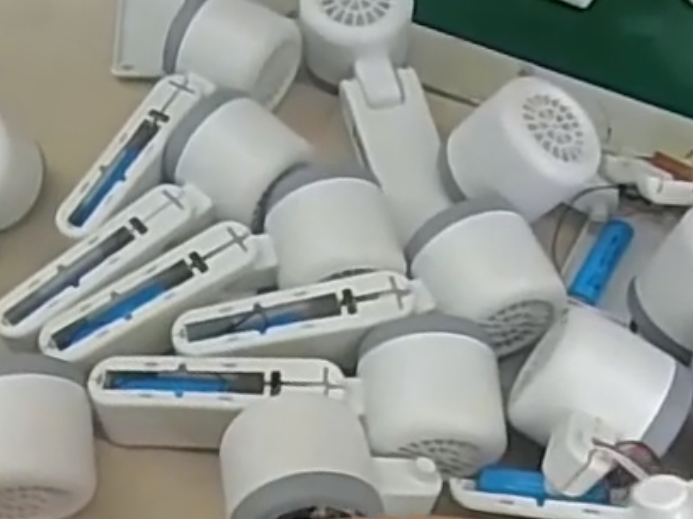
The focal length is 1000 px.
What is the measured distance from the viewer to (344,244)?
0.447 metres

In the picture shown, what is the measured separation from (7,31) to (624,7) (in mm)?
370

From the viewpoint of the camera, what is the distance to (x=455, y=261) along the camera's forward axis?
43.7 cm

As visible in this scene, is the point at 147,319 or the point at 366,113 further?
the point at 366,113

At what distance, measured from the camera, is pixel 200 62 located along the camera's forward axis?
501mm

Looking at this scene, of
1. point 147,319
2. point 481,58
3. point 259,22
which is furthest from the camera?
point 481,58

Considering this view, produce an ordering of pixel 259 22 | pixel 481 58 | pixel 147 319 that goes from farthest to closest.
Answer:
pixel 481 58, pixel 259 22, pixel 147 319

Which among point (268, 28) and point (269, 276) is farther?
point (268, 28)

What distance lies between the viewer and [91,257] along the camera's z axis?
0.439 m

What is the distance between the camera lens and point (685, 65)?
2.081 ft

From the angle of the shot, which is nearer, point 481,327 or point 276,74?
point 481,327

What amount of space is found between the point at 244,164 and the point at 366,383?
0.385 ft

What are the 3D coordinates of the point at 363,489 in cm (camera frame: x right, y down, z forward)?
(0.6, 8.4, 36.4)

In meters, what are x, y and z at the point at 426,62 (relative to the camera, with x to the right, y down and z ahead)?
(0.044, -0.110, 0.565)

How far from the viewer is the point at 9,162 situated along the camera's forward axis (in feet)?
1.475

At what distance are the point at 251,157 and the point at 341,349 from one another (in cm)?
10.1

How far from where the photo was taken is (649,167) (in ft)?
1.587

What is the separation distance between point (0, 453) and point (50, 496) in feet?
0.085

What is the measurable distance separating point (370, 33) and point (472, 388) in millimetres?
200

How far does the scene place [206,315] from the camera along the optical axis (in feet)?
1.407

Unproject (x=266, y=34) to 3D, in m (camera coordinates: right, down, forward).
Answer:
(-0.040, -0.112, 0.498)

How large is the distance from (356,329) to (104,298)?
11.0 centimetres

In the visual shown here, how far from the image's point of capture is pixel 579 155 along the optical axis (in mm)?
464
